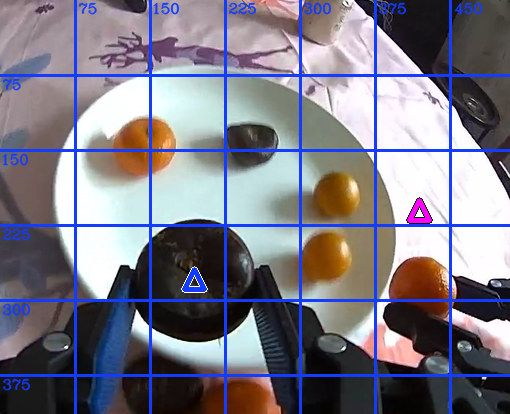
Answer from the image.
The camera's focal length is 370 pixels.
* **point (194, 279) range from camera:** 0.111 metres
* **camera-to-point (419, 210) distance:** 0.341 metres
